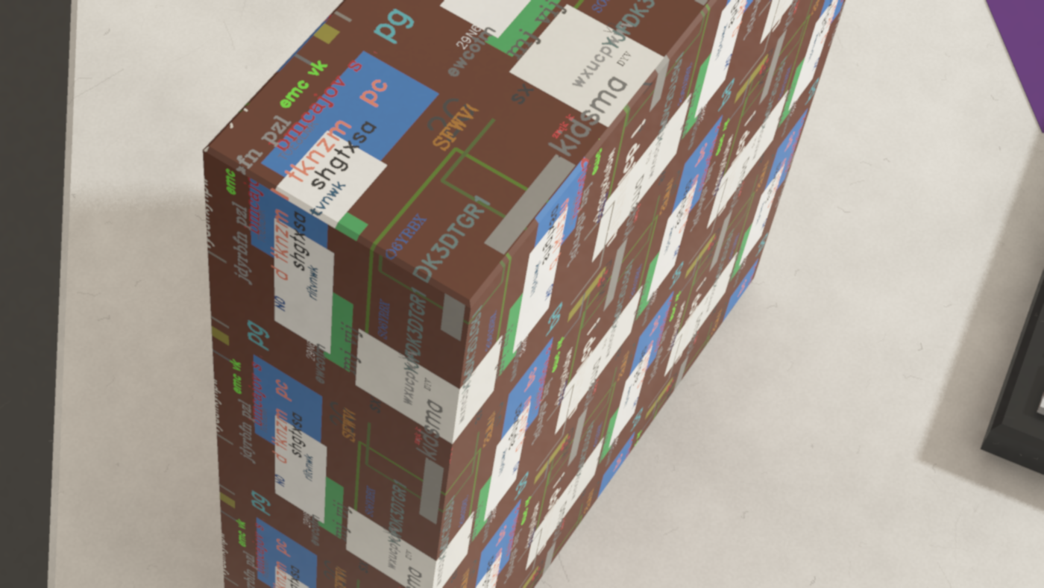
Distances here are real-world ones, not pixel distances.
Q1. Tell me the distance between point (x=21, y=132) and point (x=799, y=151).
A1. ~89.2 centimetres

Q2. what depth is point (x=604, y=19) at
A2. Looks like 38.0 centimetres.

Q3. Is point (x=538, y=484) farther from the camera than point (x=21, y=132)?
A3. no

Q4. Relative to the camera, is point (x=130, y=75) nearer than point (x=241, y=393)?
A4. no

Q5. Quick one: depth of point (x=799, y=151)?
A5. Close to 62.4 centimetres.

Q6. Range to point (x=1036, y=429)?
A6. 56.3 centimetres.

